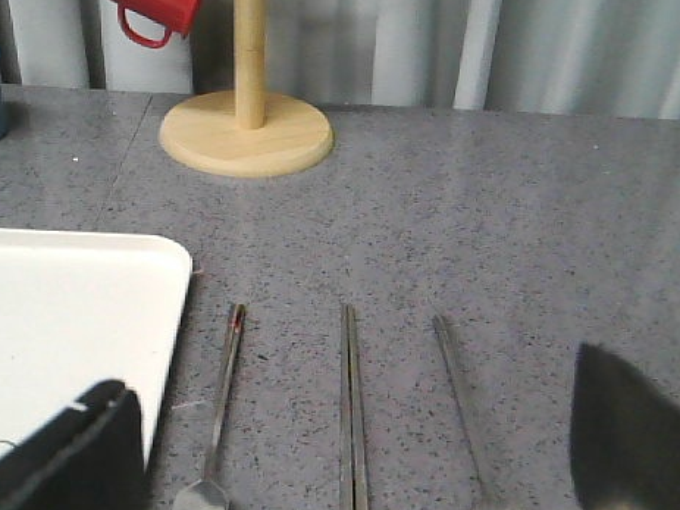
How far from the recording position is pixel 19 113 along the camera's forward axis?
636 mm

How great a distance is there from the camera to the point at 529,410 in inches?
15.65

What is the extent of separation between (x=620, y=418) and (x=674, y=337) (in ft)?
1.31

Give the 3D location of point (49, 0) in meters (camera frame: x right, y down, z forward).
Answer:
(-0.265, -0.232, 0.659)

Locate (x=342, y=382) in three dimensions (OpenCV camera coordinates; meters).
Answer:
(0.002, 0.070, 0.401)

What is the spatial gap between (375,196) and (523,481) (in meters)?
0.27

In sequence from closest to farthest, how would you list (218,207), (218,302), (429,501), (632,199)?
(429,501) < (218,302) < (218,207) < (632,199)

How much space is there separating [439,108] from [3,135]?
39.8cm

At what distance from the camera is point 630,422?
95mm

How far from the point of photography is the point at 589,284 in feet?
1.62

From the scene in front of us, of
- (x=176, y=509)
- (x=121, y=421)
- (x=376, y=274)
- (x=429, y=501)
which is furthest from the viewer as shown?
(x=376, y=274)

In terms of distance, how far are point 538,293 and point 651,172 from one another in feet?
0.76

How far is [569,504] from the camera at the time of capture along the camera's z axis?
0.35 m

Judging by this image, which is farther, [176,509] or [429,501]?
[429,501]

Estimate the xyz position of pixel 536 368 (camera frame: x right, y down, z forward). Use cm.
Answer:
(11.5, 6.6, 42.6)

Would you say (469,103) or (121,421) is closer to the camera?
(121,421)

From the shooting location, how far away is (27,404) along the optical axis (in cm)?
37.4

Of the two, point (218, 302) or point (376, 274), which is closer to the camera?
point (218, 302)

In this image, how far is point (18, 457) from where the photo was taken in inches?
3.51

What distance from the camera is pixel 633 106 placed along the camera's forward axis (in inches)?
29.01

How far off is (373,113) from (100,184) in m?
0.27

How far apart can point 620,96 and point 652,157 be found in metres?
0.11

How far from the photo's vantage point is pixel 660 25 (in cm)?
68.6
